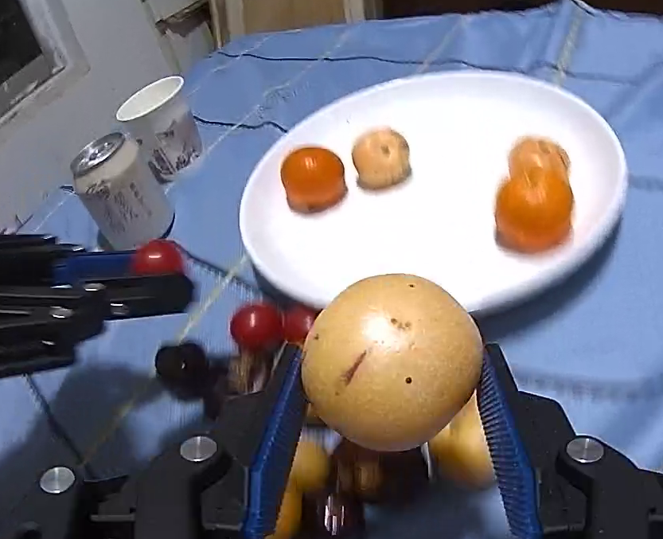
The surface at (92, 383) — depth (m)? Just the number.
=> 0.308
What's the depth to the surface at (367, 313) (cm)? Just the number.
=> 11.2
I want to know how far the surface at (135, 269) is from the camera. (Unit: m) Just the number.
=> 0.210
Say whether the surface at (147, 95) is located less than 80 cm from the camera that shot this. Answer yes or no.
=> yes
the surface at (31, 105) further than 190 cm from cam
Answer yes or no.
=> no
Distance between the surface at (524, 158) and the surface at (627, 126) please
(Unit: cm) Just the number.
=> 12.7
